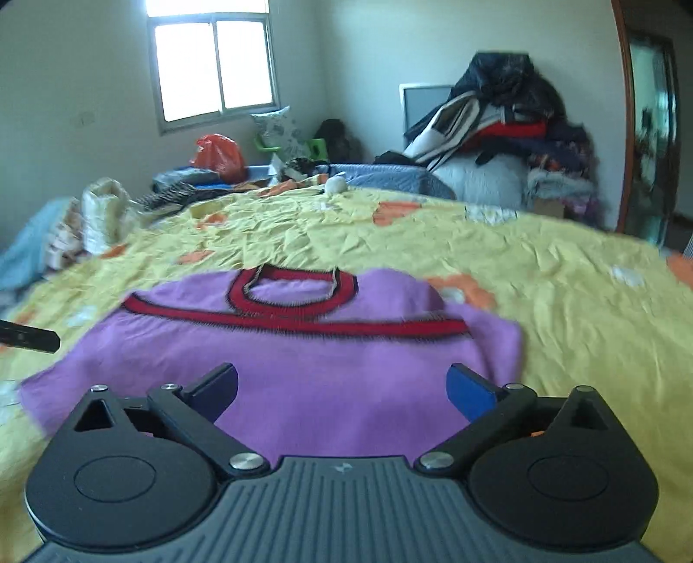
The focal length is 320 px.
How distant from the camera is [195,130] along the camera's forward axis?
6.642ft

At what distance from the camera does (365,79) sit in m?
2.404

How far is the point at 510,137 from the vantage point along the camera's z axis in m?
1.451

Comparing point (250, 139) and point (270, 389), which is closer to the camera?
point (270, 389)

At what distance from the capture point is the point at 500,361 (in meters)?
0.224

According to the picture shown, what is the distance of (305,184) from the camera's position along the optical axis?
932 mm

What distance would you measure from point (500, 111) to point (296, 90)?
6.218 feet

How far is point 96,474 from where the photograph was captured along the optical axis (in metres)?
0.041

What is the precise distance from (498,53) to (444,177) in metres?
0.962

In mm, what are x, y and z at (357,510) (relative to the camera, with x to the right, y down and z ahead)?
(2, 36, 44)

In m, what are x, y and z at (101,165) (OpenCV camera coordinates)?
(-1.616, -0.837, 1.589)

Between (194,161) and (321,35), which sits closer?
(194,161)

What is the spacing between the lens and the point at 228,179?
1405 mm

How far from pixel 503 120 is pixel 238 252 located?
1599 mm

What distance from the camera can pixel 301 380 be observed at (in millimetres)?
241

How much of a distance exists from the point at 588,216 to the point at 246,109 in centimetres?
258.6

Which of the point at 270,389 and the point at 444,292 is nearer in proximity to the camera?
the point at 270,389

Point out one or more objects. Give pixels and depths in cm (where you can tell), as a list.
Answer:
- yellow bed cover (542, 269): 35.3 cm
- bright window (212, 65)
